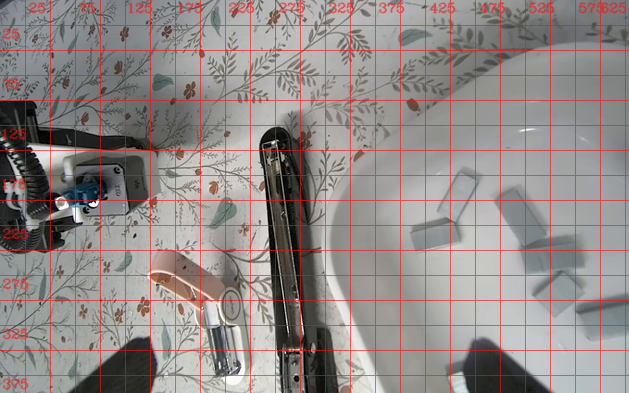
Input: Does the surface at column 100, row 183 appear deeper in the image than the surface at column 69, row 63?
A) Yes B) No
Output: B
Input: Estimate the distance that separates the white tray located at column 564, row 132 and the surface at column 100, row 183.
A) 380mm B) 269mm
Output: B
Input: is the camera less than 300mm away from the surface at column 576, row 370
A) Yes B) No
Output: A
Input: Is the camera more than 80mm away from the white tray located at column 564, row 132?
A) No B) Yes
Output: B
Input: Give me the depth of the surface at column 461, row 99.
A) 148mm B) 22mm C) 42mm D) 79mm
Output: A
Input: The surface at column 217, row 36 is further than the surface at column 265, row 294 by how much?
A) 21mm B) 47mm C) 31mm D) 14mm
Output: B
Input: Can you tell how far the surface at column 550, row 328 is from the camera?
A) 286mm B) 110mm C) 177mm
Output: C
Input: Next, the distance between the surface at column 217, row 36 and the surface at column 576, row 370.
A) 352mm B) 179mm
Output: A
